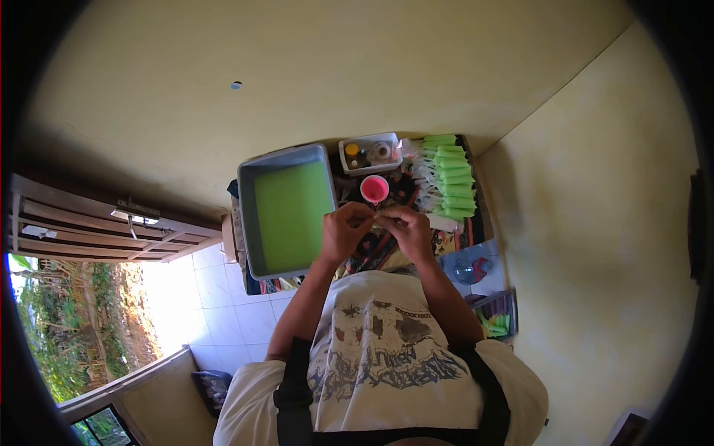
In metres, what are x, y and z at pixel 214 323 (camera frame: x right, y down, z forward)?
(-1.106, 0.751, 1.381)

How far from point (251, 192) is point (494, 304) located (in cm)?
136.5

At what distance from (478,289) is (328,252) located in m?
1.346

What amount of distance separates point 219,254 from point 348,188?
122.2 centimetres

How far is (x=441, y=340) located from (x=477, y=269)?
83.2 centimetres

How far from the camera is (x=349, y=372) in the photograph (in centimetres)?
25.6

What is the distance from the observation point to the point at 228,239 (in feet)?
3.633

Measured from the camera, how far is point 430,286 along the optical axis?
43.5 cm

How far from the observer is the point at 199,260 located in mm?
1419

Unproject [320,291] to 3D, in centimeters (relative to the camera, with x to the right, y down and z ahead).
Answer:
(-7.3, 12.7, 42.5)

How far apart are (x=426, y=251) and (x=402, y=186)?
0.440m

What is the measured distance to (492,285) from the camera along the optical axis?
1.228 meters

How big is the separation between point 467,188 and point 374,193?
340 mm

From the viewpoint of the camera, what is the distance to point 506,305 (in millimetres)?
1083

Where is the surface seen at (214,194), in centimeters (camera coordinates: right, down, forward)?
(-58.9, -12.5, 80.0)

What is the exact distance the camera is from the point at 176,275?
1.431 meters

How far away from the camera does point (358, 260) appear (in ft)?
2.526

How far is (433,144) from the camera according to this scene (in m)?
0.817
